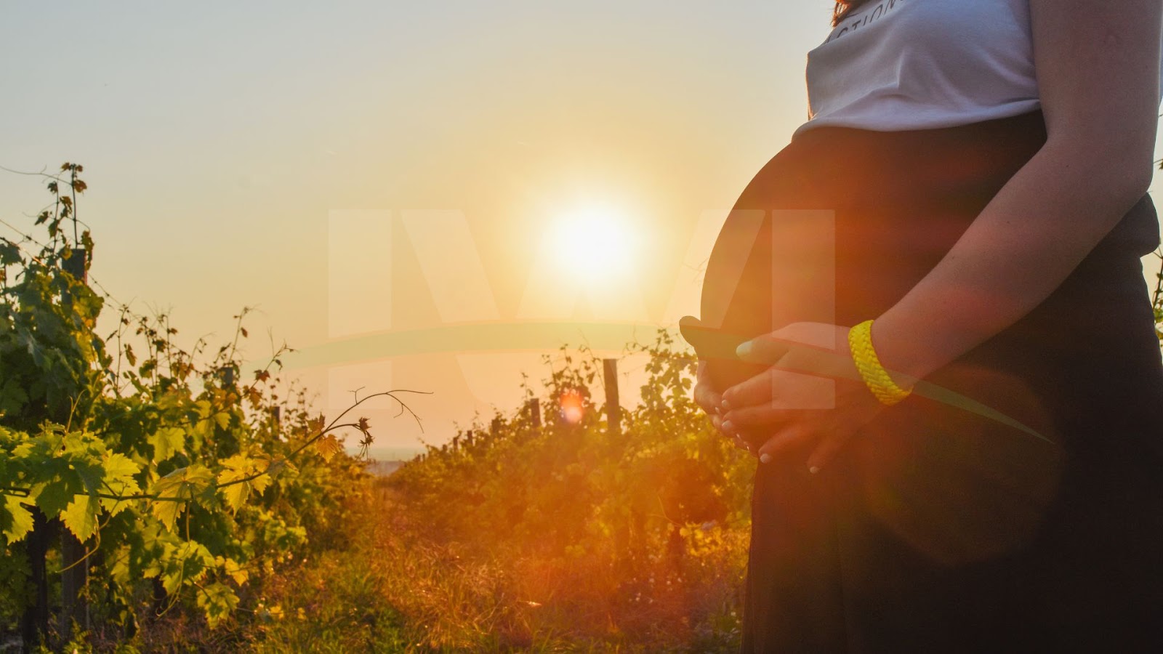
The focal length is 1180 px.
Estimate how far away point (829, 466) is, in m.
0.93
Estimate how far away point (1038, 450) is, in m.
0.86
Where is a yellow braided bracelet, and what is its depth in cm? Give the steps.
Location: (872, 365)
Endpoints: (852, 327), (893, 404)
Span in pixels = √((893 - 852)² + (404 - 327)²) = 87 px
Physical span ≈ 6.4 cm
Distance = focal length × physical span / span in pixels = 1180 × 6.4 / 87 = 86.8 cm
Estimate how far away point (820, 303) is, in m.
0.96
